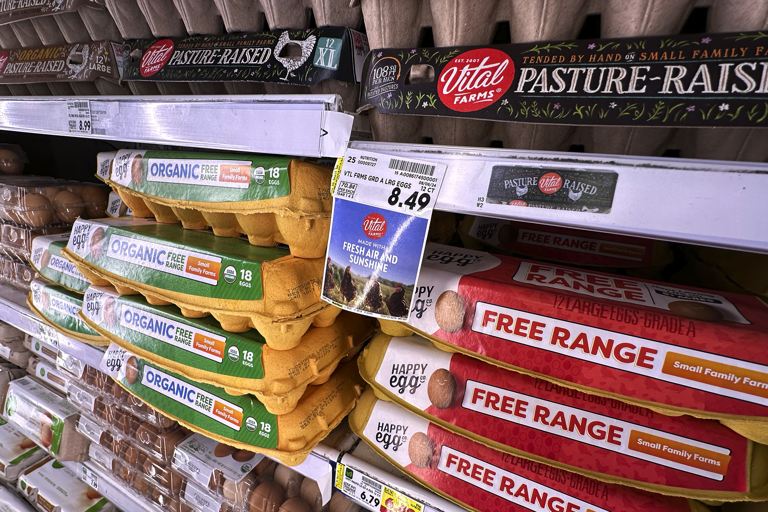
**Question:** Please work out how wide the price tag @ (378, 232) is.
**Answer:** about 7.1 cm

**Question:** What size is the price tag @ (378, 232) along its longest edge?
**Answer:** about 11.9 cm

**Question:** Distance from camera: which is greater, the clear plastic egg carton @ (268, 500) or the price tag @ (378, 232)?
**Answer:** the clear plastic egg carton

